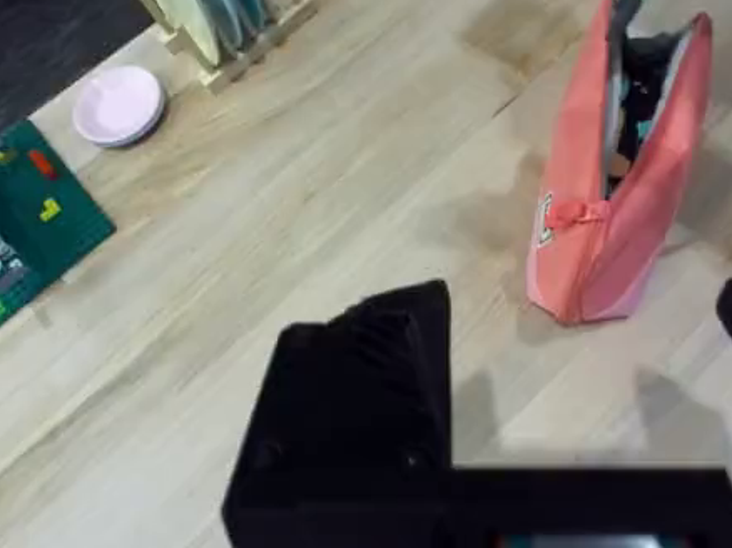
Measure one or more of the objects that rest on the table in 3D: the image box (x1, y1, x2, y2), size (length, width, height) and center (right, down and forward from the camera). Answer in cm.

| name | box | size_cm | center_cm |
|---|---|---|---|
| pink pencil case | [526, 0, 712, 324] | [22.2, 8.9, 9.6] | [17.2, -7.4, 39.9] |

